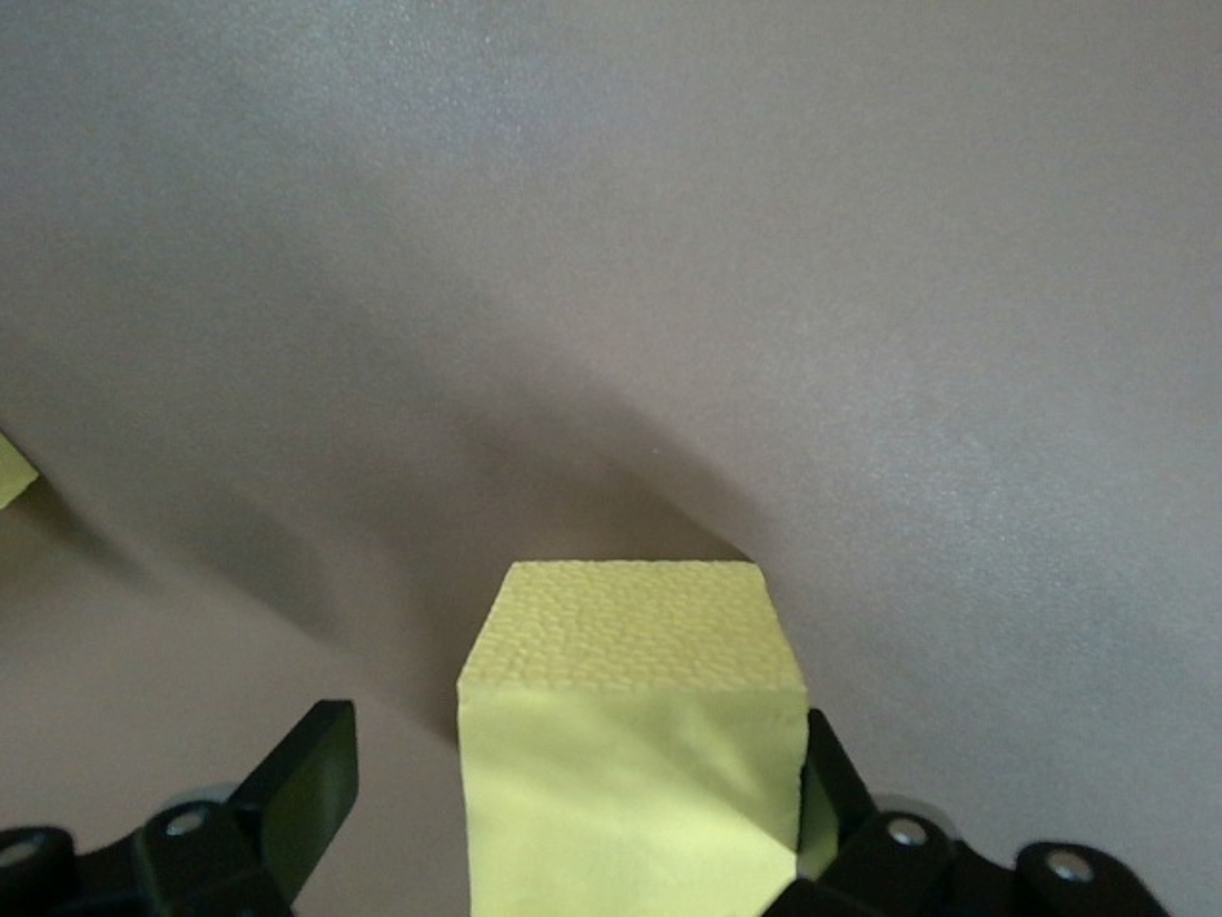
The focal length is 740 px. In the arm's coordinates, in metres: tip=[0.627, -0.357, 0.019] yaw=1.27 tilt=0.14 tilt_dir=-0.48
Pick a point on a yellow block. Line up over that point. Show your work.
Yellow block: pixel (629, 738)
Going straight down, the gripper lands at: (570, 746)
Gap right in the picture ~ 0.014 m
Gap up in the picture ~ 0.024 m
Picture right, in the arm's axes = (cos(yaw), sin(yaw)) = (cos(1.27), sin(1.27)) = (0.296, 0.955)
Picture up, in the arm's axes = (-sin(yaw), cos(yaw)) = (-0.955, 0.296)
Move = gap right * picture right + gap up * picture up = 0.014 * (0.296, 0.955) + 0.024 * (-0.955, 0.296) = (-0.019, 0.020) m
New position = tip + move = (0.627, -0.357) + (-0.019, 0.020) = (0.608, -0.337) m
Length of the move = sqrt((-0.019)**2 + 0.020**2) = 0.028 m
Already lined up (within 0.02 m)? 0.028 >= 0.02, so no
